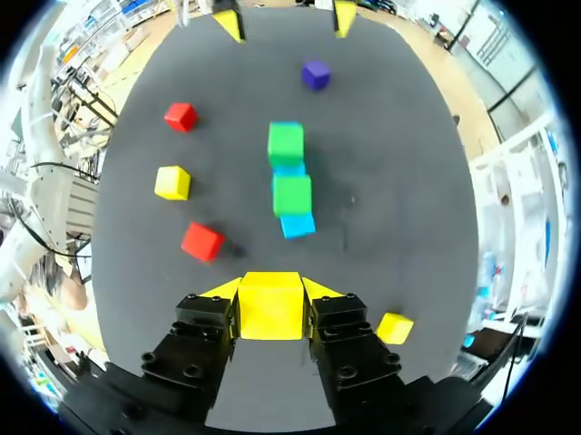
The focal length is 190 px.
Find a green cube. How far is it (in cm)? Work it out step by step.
Location: (291, 190)
Edge pixels: (292, 176), (292, 214)
Size in pixels = 214 − 176 = 38 px
True size ≈ 3.1 cm
Distance = focal length × true size / size in pixels = 190 × 3.1 / 38 = 15.5 cm
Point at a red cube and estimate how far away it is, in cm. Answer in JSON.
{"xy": [202, 242], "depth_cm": 17.3}
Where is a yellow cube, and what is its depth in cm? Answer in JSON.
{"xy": [172, 181], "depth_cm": 18.3}
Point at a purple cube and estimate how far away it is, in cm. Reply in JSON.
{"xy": [315, 72], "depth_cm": 21.0}
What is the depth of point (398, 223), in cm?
20.6
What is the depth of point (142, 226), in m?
0.205
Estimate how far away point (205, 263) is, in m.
0.199
